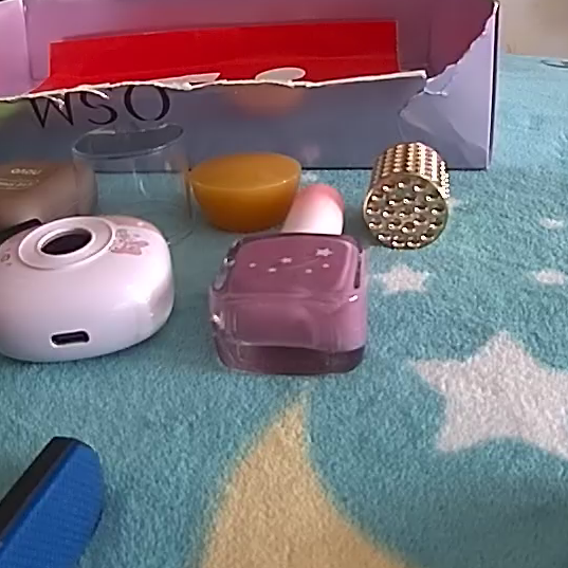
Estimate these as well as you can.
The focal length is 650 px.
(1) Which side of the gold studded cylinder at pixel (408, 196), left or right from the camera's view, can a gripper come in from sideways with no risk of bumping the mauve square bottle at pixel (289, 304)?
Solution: right
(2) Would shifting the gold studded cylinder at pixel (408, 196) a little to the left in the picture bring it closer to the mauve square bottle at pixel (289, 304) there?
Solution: yes
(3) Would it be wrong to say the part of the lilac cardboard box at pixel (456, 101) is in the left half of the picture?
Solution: yes
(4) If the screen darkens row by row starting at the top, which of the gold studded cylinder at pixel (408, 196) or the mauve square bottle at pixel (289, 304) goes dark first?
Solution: the gold studded cylinder
